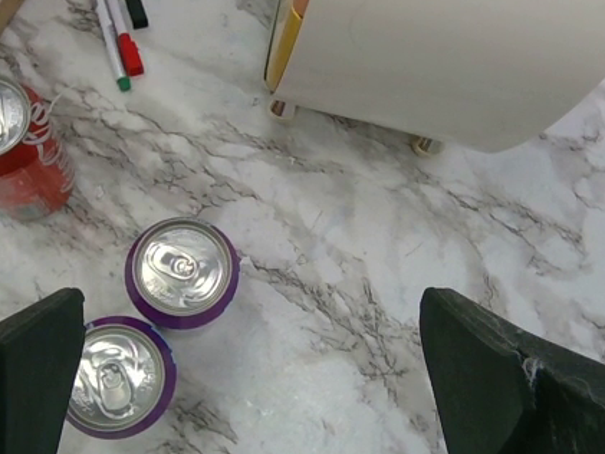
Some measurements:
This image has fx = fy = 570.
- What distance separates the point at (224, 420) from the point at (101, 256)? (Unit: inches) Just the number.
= 5.9
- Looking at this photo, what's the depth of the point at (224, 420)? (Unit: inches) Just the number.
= 15.8
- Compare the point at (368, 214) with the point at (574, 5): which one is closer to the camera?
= point at (574, 5)
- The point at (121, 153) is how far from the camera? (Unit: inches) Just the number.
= 17.0
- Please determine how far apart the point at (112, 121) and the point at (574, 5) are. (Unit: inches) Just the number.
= 12.7
